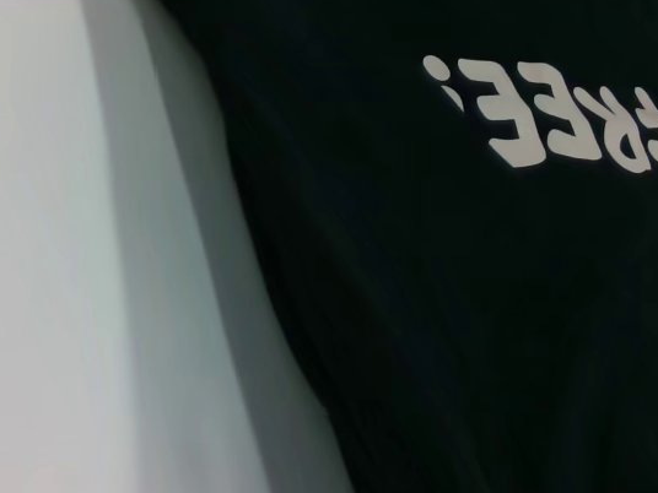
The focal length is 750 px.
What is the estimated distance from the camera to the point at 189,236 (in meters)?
0.223

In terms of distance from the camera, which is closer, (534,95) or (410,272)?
(410,272)

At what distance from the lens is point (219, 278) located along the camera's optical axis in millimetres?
223

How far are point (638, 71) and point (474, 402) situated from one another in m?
0.240

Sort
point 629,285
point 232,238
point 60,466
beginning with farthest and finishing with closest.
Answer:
point 629,285
point 232,238
point 60,466

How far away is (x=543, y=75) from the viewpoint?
342 mm

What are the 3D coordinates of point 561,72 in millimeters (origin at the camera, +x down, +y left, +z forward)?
(-80, -107, 351)

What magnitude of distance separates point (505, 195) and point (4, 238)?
17.9 centimetres

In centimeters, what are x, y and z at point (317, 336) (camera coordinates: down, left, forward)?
(2.7, 0.3, 21.9)

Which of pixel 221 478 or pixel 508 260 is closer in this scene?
pixel 221 478

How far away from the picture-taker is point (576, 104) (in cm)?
34.5

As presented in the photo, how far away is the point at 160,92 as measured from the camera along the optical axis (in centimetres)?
23.9

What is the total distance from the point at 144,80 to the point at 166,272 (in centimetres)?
6.7

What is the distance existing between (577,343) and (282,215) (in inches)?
4.77

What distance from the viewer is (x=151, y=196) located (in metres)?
0.222

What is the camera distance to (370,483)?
21.3 cm

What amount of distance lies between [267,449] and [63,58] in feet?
0.429

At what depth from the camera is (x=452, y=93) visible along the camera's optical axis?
0.297m

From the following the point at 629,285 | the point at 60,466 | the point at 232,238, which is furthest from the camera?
the point at 629,285

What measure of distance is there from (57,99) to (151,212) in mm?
43

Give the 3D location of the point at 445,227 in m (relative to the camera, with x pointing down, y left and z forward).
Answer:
(-0.007, -0.041, 0.263)

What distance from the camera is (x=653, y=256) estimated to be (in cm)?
32.5

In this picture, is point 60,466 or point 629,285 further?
point 629,285
